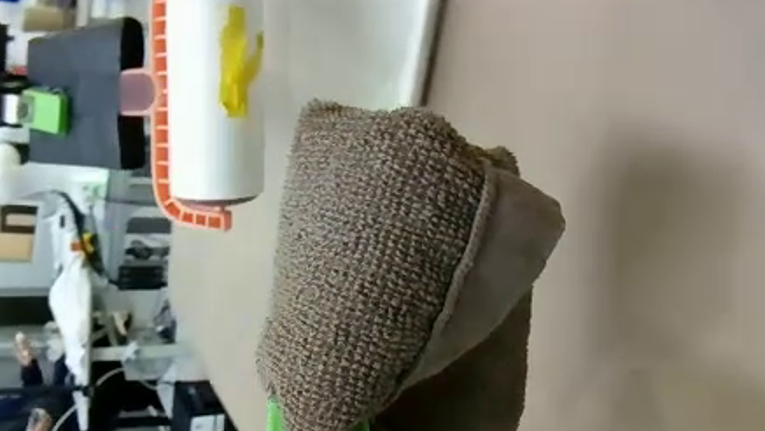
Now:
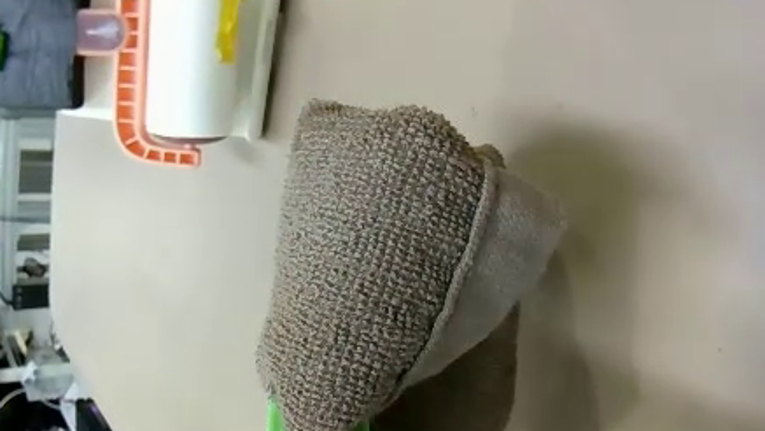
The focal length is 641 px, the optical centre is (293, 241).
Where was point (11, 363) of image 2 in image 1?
[112, 342]
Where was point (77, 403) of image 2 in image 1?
[176, 385]
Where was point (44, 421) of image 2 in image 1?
[140, 401]
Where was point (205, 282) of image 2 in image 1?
hidden
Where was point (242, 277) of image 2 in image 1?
hidden
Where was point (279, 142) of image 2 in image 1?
hidden
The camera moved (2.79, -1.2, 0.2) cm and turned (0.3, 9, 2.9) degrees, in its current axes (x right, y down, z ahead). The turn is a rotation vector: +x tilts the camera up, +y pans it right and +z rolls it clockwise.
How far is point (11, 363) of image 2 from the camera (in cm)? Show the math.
In image 1: (112, 342)
Lens distortion: too large to triangulate
Estimated depth ≈ 212.7 cm
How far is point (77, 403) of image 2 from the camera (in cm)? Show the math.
In image 1: (176, 385)
Lens distortion: too large to triangulate
Estimated depth ≈ 223.8 cm
